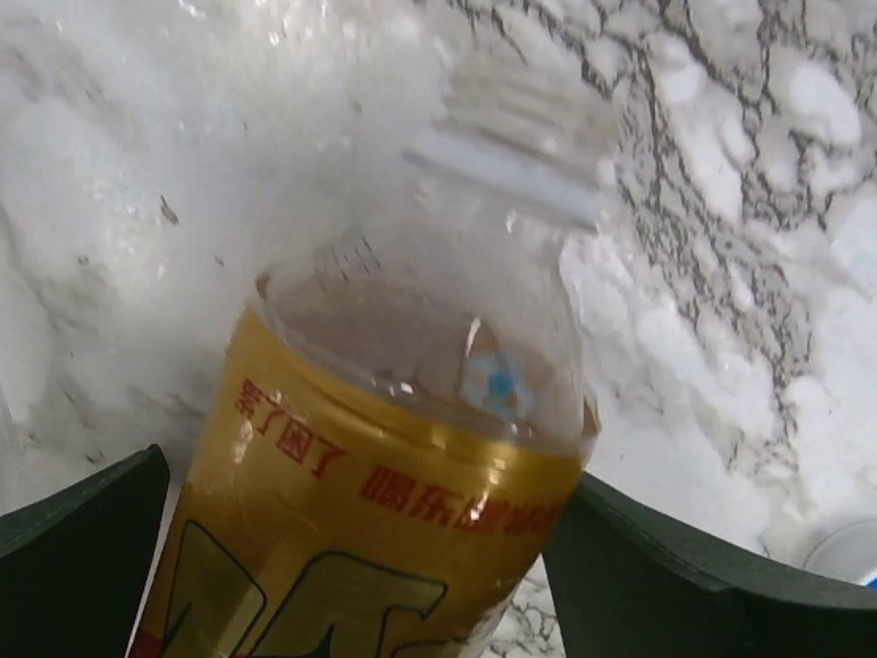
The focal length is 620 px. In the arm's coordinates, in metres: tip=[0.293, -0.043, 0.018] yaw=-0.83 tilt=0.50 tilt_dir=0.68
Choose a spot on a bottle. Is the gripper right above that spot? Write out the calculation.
Bottle: pixel (370, 555)
Where the gripper would land: (346, 466)
Error right in the image ≈ 0.004 m
Error up in the image ≈ 0.015 m, after correcting for the viewing angle (in raw pixels, the point is below the landing spot)
Image right, in the arm's axes = (cos(yaw), sin(yaw)) = (cos(-0.83), sin(-0.83)) = (0.675, -0.738)
Image up, in the arm's axes = (-sin(yaw), cos(yaw)) = (0.738, 0.675)
Move = error right × image right + error up × image up = 0.004 × (0.675, -0.738) + 0.015 × (0.738, 0.675) = (0.014, 0.007) m
New position = tip + move = (0.293, -0.043) + (0.014, 0.007) = (0.307, -0.036) m
Length of the move = √(0.014² + 0.007²) = 0.016 m
Lined up (within 0.02 m)? 0.016 < 0.02, so yes
